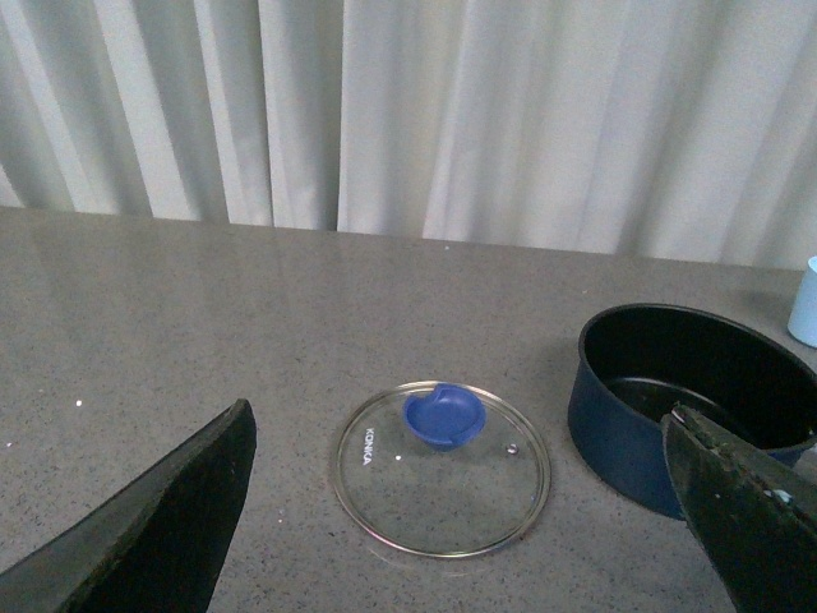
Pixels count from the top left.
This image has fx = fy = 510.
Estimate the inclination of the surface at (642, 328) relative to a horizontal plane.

88 degrees

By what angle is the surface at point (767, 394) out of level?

87 degrees

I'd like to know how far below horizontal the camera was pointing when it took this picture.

31 degrees

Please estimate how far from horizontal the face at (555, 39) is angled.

87 degrees

